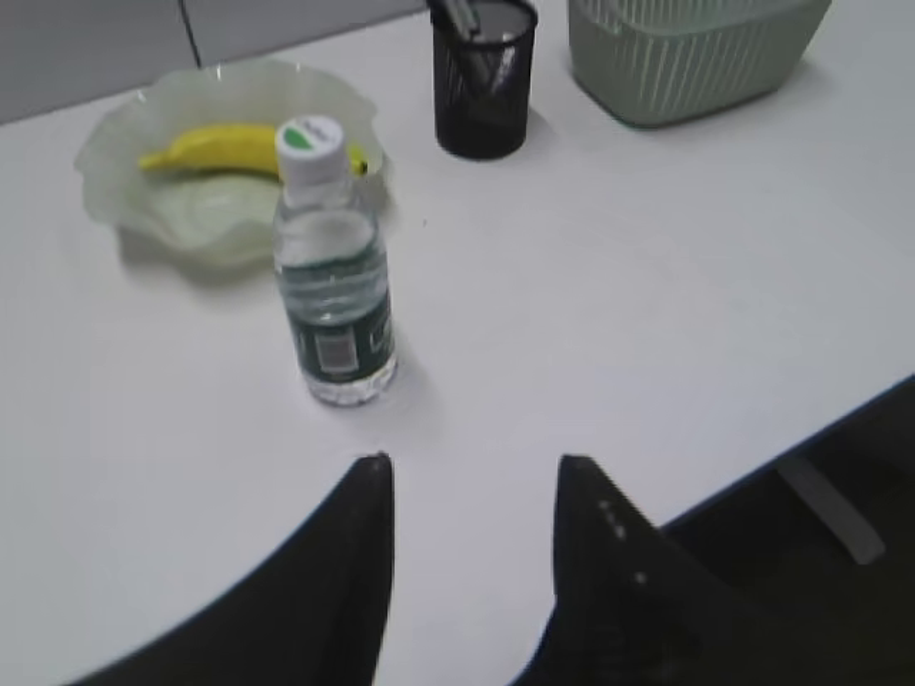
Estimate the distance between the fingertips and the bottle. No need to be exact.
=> Around 23 cm.
